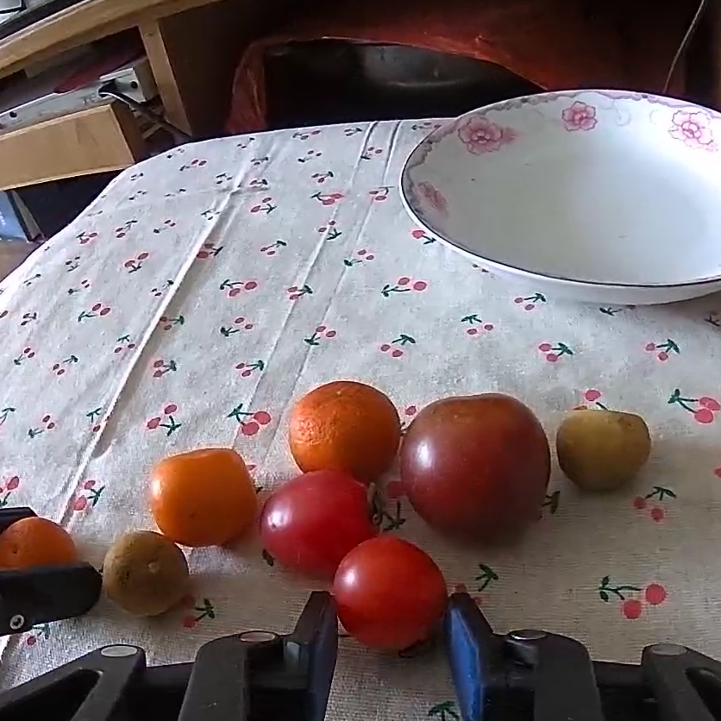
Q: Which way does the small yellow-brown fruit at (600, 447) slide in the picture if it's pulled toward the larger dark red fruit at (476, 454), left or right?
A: Left
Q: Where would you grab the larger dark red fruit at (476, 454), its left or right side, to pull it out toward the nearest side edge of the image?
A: Right
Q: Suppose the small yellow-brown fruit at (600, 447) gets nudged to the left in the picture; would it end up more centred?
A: Yes
